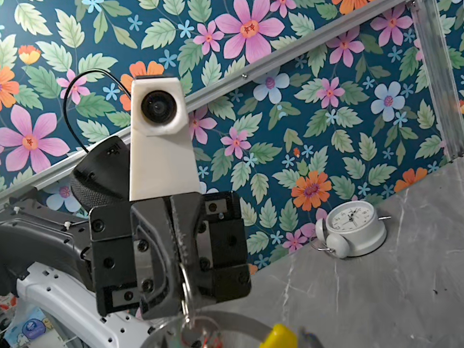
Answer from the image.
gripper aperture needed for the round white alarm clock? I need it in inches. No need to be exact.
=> roughly 4 inches
